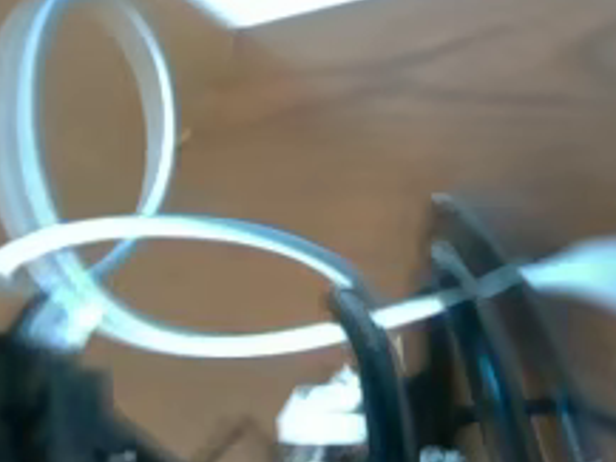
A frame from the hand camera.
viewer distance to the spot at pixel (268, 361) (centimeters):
71.4
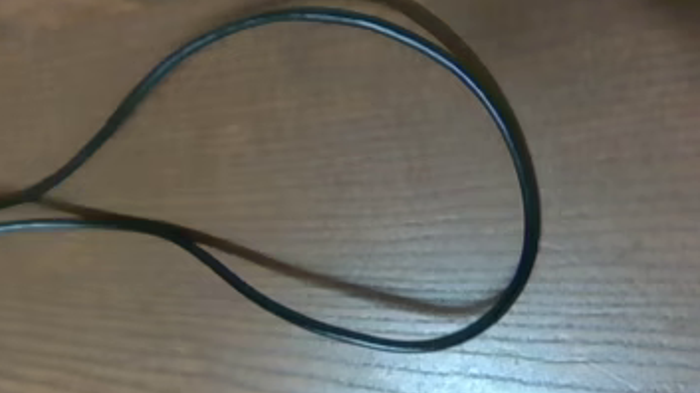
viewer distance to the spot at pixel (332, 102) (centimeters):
23.8
